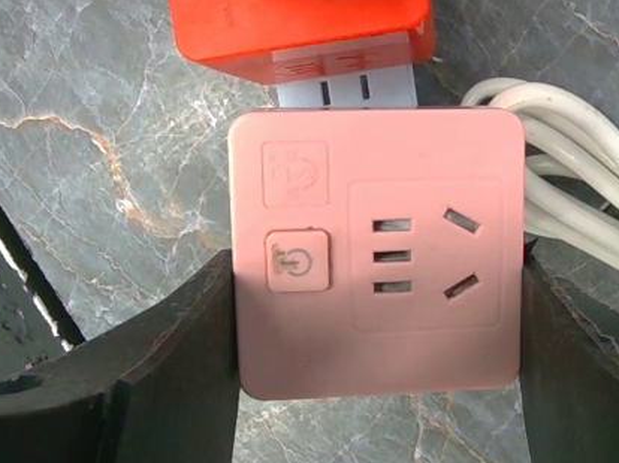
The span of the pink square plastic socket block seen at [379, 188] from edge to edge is 6 centimetres.
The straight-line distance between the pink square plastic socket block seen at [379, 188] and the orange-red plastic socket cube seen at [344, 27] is 4 centimetres.
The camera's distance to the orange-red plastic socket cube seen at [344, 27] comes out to 14 centimetres.
